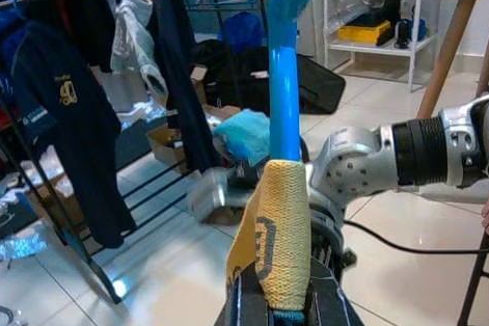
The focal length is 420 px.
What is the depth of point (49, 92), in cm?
111.4
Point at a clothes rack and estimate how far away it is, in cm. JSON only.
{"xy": [68, 234], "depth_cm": 147.0}
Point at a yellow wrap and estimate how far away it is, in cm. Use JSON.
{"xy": [273, 238], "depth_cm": 8.5}
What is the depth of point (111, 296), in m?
1.379
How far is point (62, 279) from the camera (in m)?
1.514
